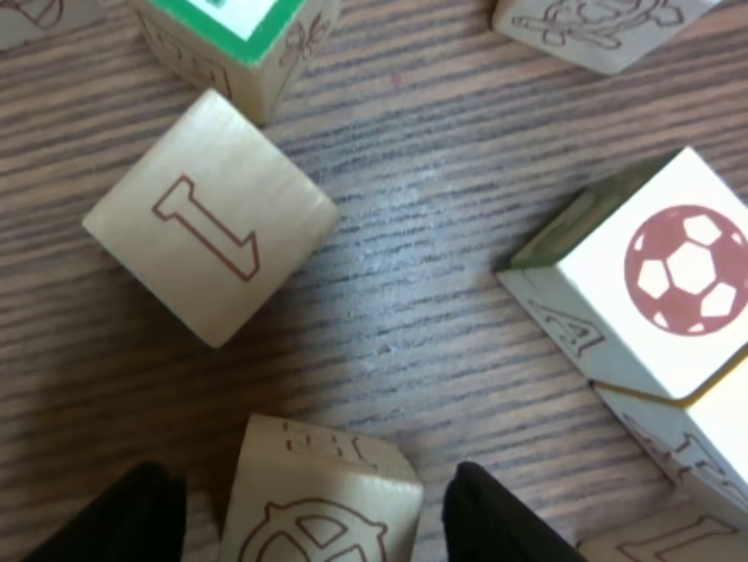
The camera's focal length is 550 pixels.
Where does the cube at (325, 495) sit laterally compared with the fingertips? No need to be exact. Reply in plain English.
I'd say 5 mm to the right.
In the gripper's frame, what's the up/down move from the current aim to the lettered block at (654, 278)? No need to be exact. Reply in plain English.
Looks like 37 mm up.
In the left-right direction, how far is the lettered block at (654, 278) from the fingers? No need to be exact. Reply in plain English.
It comes to 58 mm to the right.
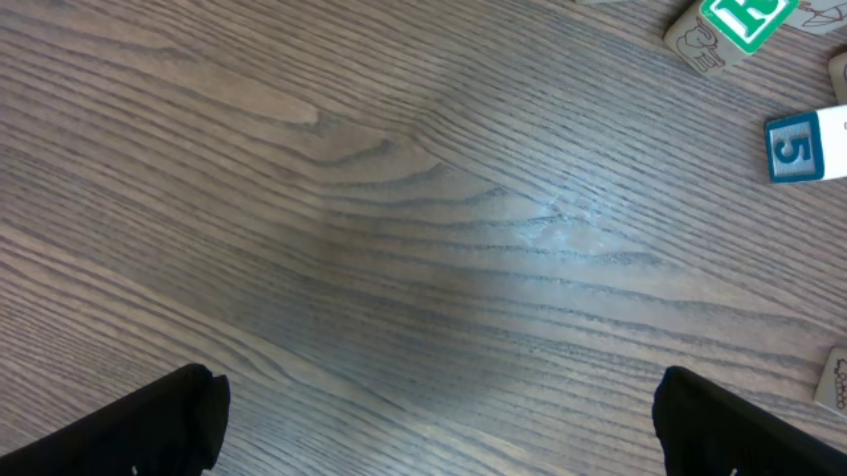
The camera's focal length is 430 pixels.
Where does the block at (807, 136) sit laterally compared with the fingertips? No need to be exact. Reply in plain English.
I'd say 165 mm to the right.
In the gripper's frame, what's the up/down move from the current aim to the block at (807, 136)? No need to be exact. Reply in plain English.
Looks like 31 mm up.
